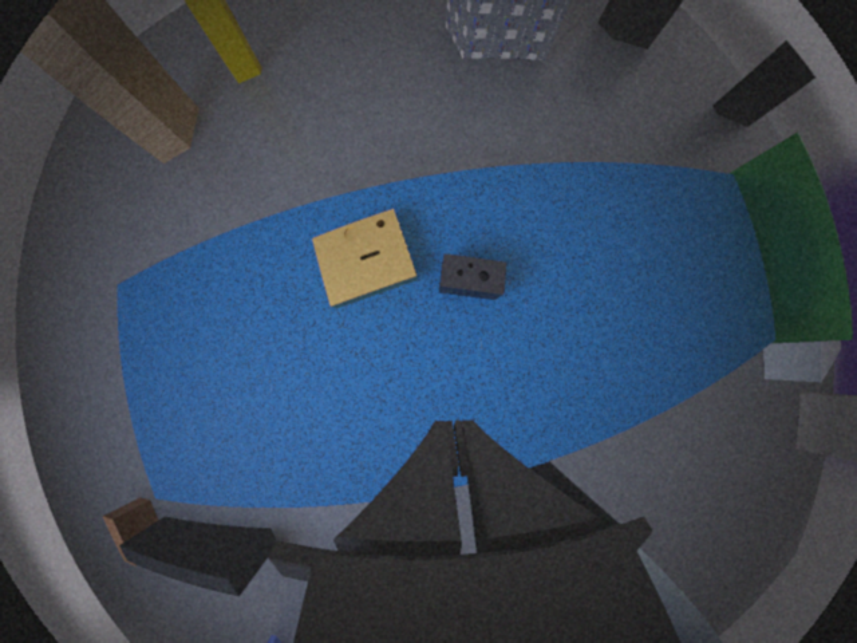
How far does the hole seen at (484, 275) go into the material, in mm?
~16 mm.
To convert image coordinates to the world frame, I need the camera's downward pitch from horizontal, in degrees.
~86°.
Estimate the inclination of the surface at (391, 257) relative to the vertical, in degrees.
~90°.
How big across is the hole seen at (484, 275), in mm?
~16 mm.
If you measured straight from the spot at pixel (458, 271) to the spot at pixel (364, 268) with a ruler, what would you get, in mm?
~136 mm.
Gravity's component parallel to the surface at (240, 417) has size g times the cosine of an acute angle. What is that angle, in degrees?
~90°.
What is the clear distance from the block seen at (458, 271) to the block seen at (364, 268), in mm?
~35 mm.
